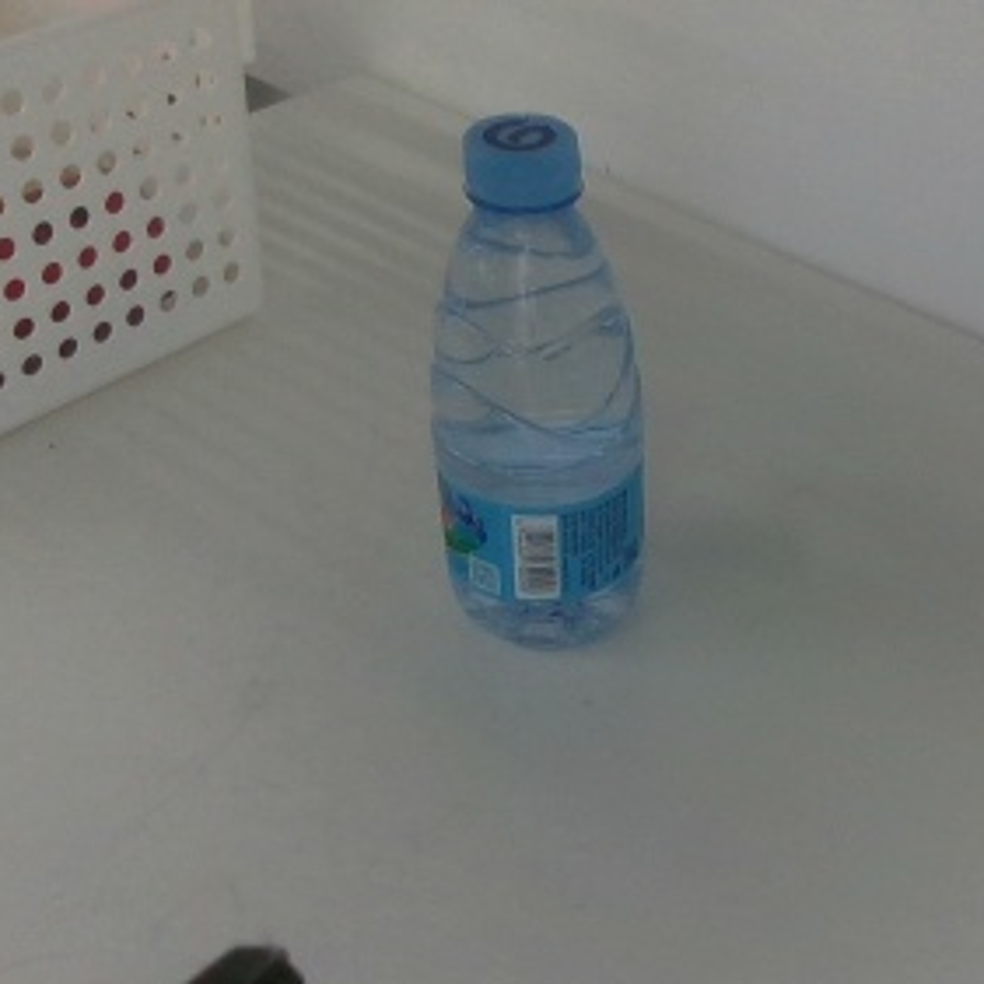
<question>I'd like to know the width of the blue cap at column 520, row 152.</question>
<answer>3.0 centimetres</answer>
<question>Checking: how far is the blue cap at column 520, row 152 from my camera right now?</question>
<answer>41.9 centimetres</answer>
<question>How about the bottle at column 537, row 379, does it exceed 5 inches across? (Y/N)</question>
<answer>N</answer>
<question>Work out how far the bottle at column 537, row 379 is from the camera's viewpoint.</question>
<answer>45.5 centimetres</answer>
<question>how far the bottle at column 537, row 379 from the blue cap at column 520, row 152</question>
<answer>6.5 centimetres</answer>
